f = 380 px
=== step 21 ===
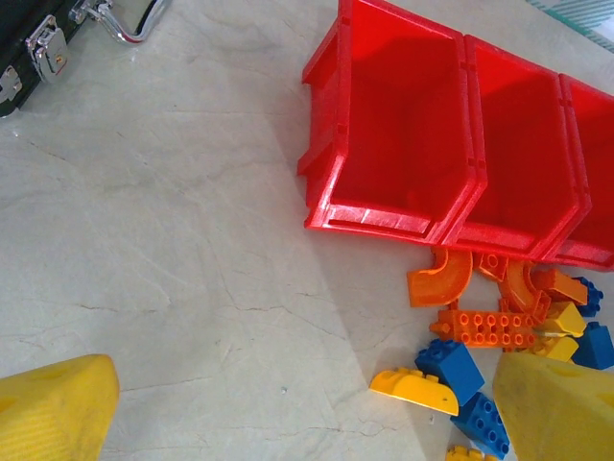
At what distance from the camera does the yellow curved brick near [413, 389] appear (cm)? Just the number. 28.1
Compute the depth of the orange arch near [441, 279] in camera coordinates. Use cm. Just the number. 33.7
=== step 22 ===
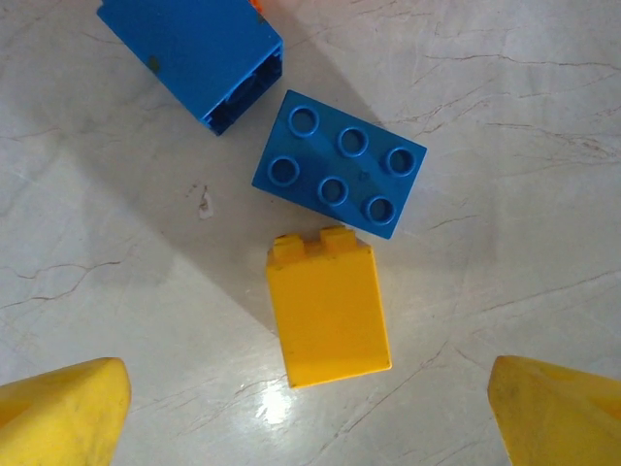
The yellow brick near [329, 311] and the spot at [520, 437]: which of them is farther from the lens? yellow brick near [329, 311]
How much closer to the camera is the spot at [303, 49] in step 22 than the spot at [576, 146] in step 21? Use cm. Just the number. 21.3
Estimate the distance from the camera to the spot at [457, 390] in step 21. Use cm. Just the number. 29.6
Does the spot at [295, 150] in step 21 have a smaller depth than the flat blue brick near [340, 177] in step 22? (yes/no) No.
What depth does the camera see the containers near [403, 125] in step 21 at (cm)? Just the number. 36.7
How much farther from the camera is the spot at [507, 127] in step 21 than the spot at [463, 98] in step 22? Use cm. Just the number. 26.6
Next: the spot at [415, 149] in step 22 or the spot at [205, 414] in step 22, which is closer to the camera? spot at [415, 149] in step 22
